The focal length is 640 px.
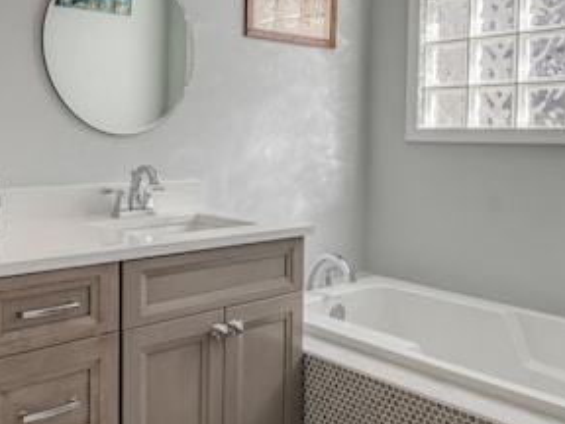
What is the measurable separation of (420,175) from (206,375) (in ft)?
5.27

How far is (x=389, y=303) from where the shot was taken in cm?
291

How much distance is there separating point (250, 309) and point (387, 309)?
47.0 inches

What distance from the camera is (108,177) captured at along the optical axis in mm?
2118

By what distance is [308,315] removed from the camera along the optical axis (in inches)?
90.3

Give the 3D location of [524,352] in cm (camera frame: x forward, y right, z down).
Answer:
(260, 88, 51)

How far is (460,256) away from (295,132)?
876 millimetres

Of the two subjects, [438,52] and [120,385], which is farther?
[438,52]

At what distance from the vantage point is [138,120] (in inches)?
85.9

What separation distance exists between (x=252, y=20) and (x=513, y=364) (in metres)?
1.65

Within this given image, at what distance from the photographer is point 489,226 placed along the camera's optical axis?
2.79 metres

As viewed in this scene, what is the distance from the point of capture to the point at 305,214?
9.39 feet

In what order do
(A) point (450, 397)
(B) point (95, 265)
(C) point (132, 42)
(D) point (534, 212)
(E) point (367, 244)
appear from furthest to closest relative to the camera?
(E) point (367, 244), (D) point (534, 212), (C) point (132, 42), (A) point (450, 397), (B) point (95, 265)

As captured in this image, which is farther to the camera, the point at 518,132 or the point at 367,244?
the point at 367,244

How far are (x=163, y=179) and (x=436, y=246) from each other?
1.31 metres

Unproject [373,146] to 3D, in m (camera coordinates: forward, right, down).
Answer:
(3.14, 0.42, -0.32)

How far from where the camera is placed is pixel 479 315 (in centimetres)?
270

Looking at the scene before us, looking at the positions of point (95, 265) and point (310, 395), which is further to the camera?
point (310, 395)

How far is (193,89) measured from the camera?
2351mm

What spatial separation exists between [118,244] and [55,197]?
1.70 ft

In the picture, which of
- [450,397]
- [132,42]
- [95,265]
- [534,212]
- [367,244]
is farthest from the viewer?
[367,244]

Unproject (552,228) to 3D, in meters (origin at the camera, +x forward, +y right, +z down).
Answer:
(2.62, 1.00, 0.05)

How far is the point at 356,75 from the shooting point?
305cm
